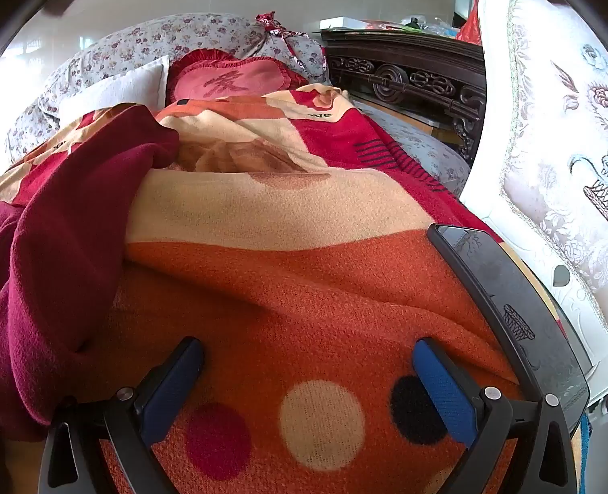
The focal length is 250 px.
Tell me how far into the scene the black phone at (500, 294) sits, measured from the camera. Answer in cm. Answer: 10.4 cm
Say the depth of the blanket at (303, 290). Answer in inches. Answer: 4.0 in
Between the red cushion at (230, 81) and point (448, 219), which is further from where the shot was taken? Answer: the red cushion at (230, 81)
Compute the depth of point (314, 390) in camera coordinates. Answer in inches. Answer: 3.3 in
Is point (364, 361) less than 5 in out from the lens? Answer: yes
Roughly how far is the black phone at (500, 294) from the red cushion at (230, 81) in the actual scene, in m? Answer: 0.737 m
